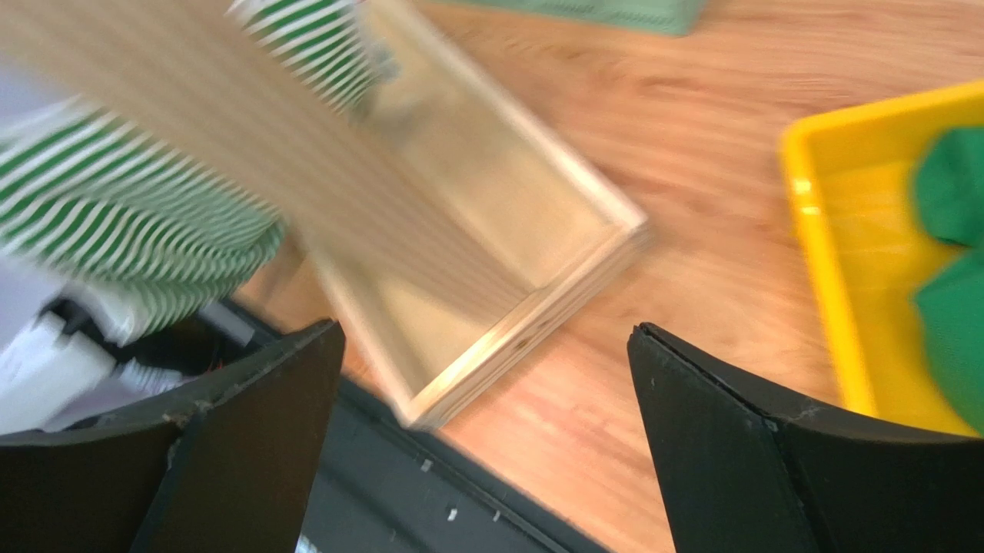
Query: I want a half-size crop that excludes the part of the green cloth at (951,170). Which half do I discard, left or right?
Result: Right.
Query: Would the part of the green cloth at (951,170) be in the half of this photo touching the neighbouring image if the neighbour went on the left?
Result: No.
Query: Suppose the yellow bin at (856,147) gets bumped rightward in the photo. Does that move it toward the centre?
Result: No.
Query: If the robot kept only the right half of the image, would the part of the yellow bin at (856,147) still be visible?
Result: Yes.
